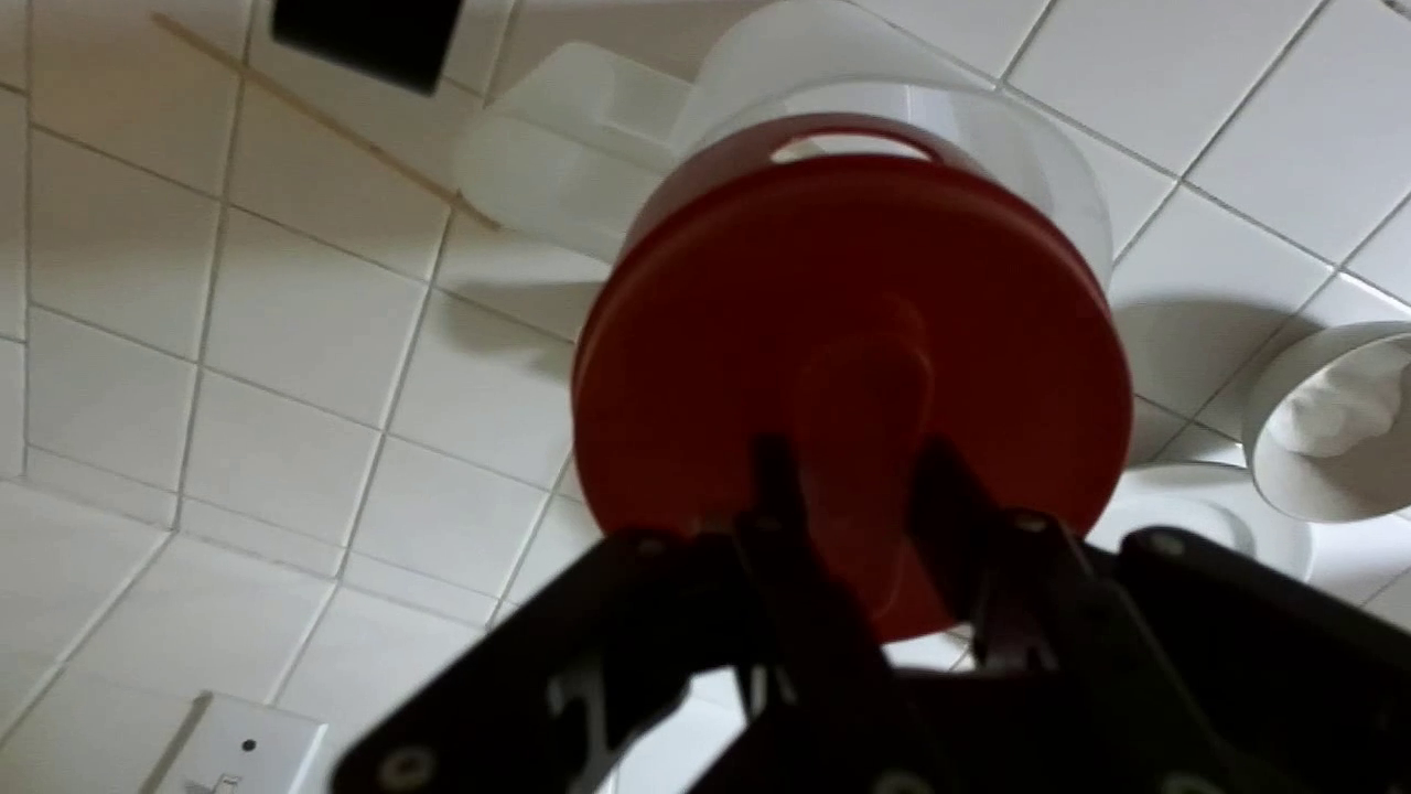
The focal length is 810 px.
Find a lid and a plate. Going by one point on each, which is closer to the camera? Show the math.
Lid: pixel (850, 307), depth: about 15.0 cm
Plate: pixel (1197, 497), depth: about 50.8 cm
Compare the depths: 15.0 < 50.8
Closer: lid
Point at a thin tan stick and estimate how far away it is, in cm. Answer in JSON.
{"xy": [227, 62], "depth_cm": 39.2}
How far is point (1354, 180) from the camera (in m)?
0.411
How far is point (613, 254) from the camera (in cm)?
43.7
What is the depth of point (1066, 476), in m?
0.168
